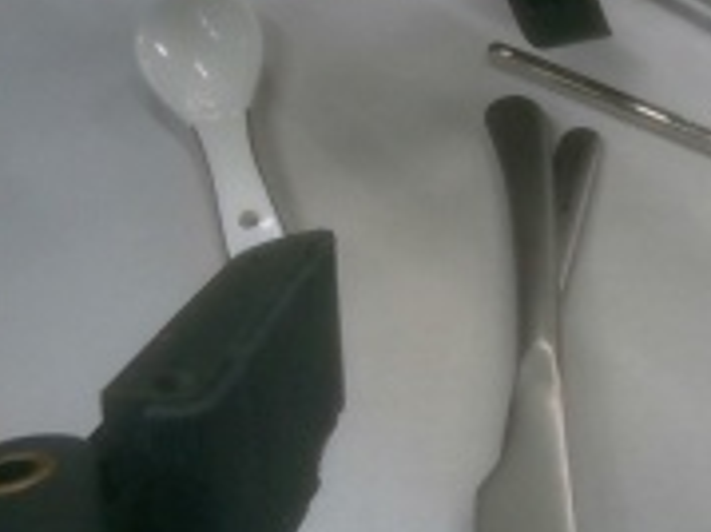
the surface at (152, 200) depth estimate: 28.4 centimetres
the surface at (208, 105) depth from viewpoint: 30.0 centimetres
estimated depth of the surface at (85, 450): 7.3 centimetres
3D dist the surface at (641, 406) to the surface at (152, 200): 16.4 centimetres
